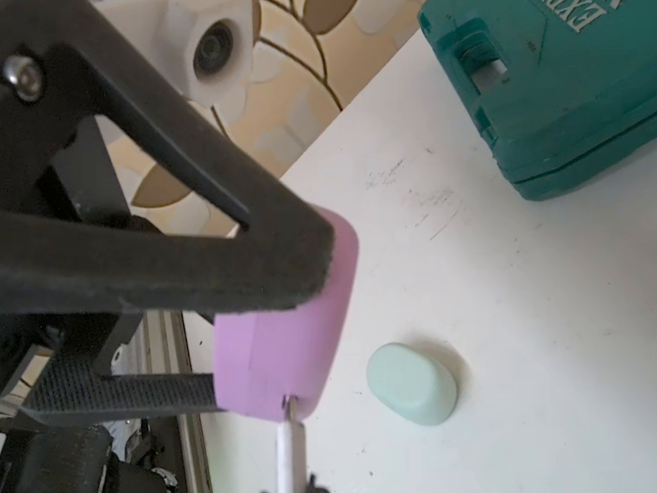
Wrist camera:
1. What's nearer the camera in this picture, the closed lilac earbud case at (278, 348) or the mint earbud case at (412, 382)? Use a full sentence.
Comparing the closed lilac earbud case at (278, 348) and the mint earbud case at (412, 382), the smaller distance from the camera belongs to the closed lilac earbud case.
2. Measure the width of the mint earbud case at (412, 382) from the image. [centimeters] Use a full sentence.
Side to side, the width of the mint earbud case at (412, 382) is about 3.8 centimetres.
